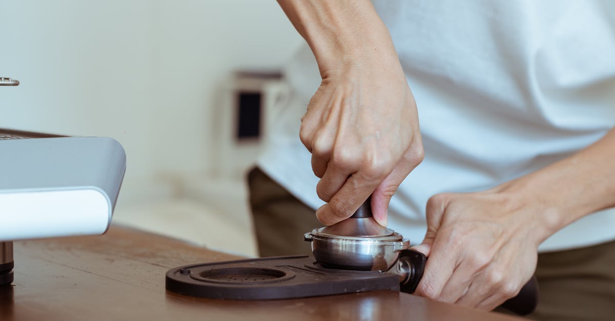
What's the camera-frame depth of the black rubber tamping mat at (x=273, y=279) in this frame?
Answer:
77.4 centimetres
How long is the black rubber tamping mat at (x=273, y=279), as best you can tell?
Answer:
17.5 centimetres
